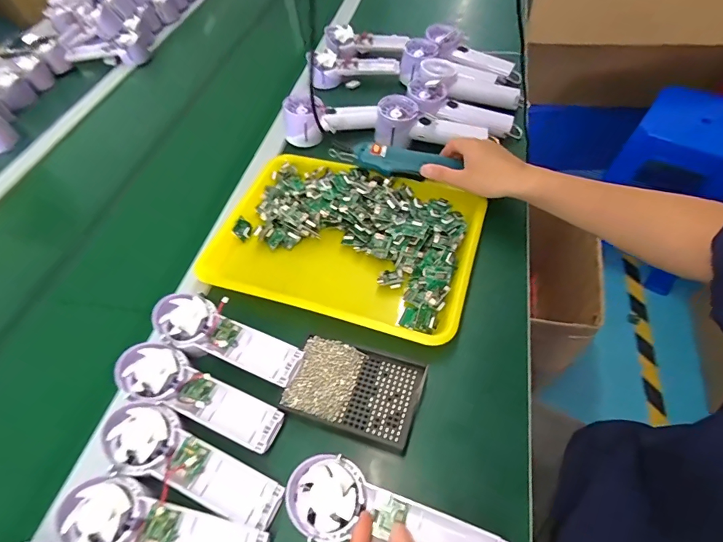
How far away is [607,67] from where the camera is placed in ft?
3.99

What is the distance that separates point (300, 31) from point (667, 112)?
1.30 m

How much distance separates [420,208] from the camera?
526 millimetres

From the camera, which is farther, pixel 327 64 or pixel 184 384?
pixel 327 64

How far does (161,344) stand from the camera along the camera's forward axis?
0.43 meters

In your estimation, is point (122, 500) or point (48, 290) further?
point (48, 290)

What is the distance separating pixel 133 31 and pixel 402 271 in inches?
33.34

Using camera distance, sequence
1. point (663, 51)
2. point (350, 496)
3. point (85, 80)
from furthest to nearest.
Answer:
point (663, 51) → point (85, 80) → point (350, 496)

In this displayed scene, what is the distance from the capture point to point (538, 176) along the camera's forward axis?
48.2cm

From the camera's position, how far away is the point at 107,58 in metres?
0.88

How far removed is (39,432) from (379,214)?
0.91m

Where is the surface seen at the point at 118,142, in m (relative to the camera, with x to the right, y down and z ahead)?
(-0.596, -0.315, 0.988)

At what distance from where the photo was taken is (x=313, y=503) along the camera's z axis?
32.6 cm

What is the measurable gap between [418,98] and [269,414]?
51.0 centimetres

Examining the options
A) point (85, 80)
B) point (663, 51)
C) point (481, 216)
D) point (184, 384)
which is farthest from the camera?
point (663, 51)

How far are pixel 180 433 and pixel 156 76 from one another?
0.92 m

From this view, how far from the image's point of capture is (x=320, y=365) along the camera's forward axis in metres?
0.43

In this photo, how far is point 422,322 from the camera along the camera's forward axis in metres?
0.45

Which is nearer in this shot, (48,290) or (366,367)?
(366,367)

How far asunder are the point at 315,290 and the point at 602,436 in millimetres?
378

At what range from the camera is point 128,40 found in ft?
2.81

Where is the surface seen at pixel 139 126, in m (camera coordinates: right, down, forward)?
(-0.554, -0.362, 1.006)

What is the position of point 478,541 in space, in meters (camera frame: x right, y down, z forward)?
(0.091, 0.209, 0.311)
